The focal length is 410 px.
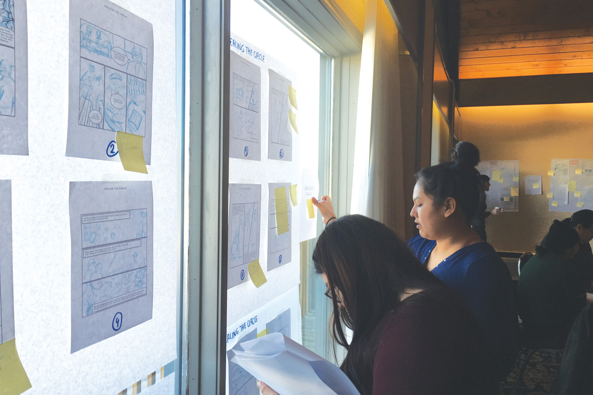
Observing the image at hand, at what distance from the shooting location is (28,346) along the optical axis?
0.56 m

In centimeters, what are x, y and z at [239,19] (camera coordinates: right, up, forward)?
(-16, 50, 116)

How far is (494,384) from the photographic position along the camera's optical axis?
103 centimetres

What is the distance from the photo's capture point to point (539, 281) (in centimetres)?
282

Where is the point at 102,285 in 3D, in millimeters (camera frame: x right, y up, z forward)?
(-312, -142, 659)

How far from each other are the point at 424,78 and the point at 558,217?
4389 mm

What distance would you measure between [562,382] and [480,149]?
16.5ft

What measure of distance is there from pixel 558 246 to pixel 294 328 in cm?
226

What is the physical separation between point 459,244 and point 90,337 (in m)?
1.35

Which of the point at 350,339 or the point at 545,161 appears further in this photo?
the point at 545,161

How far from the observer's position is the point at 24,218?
55 centimetres

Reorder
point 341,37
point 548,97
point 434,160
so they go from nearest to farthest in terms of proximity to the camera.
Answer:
point 341,37 < point 434,160 < point 548,97

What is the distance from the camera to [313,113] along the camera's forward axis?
179 centimetres

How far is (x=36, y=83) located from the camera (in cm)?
56

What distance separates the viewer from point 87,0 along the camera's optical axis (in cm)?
63

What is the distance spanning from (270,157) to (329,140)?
81 cm

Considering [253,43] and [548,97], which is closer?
[253,43]

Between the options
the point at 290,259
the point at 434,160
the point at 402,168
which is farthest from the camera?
the point at 434,160

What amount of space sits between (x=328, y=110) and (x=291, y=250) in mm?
842

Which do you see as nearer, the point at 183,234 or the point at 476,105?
the point at 183,234

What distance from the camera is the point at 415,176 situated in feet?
6.31

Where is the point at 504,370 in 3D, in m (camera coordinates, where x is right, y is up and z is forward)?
(0.77, -0.64, 1.51)

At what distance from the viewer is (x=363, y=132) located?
1.83 m
